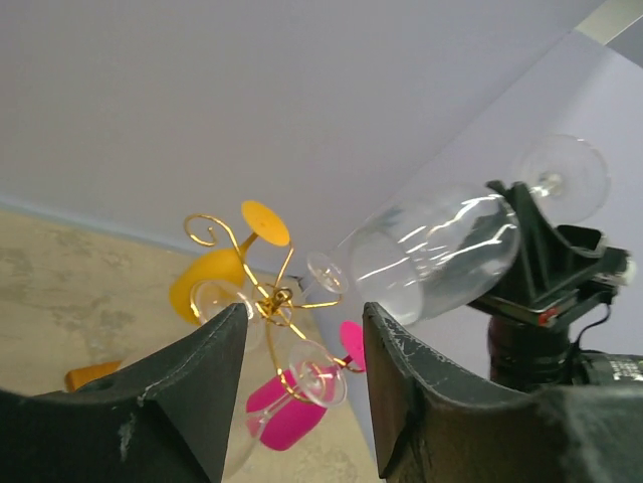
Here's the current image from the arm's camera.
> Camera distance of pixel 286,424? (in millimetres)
461
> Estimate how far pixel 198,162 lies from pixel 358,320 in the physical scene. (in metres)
0.564
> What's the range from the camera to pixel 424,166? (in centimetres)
102.5
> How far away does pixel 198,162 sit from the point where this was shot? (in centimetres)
75.5
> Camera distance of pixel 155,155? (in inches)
27.8
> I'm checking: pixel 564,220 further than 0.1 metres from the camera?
Yes
